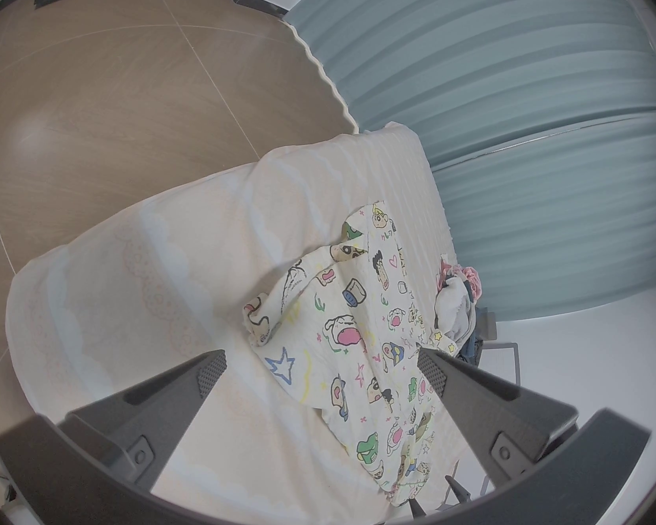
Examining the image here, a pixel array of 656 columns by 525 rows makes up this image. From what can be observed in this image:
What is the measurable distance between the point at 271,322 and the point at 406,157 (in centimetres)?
73.7

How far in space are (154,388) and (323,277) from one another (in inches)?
6.03

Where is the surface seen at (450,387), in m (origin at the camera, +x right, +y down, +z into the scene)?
(0.049, 0.051, 0.068)

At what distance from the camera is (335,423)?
16.6 centimetres

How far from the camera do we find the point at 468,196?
128.4cm

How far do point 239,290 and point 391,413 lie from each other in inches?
10.94

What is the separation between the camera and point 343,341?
19.8 centimetres

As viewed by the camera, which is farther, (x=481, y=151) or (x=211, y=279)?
(x=481, y=151)

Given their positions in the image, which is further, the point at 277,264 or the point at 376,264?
the point at 376,264

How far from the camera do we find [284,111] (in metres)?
0.81

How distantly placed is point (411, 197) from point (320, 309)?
530 millimetres

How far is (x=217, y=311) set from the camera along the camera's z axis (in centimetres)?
12.2

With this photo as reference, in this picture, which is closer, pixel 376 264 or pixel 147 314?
pixel 147 314

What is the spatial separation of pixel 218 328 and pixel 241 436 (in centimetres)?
7.7

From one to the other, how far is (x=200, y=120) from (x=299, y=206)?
24.81 inches

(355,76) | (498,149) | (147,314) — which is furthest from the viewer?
(355,76)

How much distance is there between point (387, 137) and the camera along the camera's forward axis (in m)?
0.56

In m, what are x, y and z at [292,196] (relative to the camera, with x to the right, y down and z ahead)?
(-0.036, -0.067, 0.200)

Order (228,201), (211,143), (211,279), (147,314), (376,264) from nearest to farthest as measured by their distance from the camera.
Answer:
(147,314), (211,279), (228,201), (376,264), (211,143)

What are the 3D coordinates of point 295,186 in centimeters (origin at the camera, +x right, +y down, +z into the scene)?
(-3.4, -8.0, 20.8)

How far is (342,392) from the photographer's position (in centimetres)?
17.4

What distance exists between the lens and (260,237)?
161 mm

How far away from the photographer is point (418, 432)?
1.146 feet
